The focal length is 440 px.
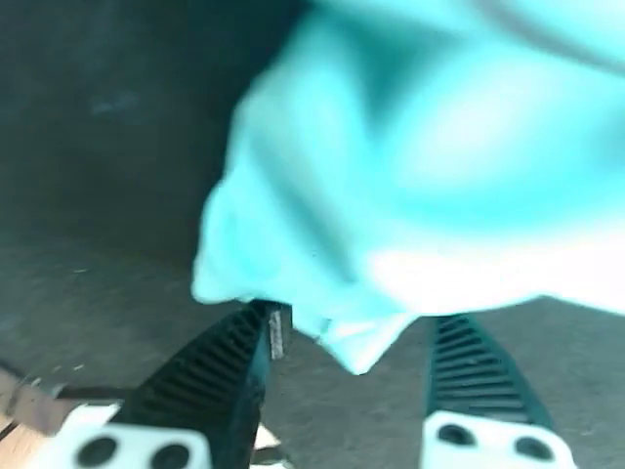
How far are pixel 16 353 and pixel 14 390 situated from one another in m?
0.029

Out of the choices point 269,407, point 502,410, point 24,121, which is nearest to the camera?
point 502,410

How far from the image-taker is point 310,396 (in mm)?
173

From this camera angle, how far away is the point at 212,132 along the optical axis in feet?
0.375

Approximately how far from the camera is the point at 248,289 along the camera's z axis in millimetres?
117

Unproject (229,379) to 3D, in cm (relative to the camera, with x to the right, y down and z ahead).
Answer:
(-1.6, 3.2, 9.3)

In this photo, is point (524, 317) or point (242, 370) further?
point (524, 317)

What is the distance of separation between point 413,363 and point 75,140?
127mm

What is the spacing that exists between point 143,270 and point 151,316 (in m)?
0.022

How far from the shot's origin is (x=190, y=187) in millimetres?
125

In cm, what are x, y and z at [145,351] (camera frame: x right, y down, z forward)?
(-6.2, 4.7, 17.0)

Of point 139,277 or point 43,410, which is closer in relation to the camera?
point 139,277

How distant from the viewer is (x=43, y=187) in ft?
0.431

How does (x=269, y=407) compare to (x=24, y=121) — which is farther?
(x=269, y=407)

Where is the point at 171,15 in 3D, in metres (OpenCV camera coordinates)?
(-0.030, -0.047, 0.099)

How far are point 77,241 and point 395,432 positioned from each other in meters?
0.139

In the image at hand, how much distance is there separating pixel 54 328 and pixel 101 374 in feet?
0.091

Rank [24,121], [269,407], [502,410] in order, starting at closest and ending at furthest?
1. [502,410]
2. [24,121]
3. [269,407]

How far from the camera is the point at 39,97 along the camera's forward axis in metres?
0.115

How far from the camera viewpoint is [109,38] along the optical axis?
0.342ft

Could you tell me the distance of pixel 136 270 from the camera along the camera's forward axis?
14.6 cm

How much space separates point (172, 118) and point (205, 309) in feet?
0.224

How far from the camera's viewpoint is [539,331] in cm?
13.9
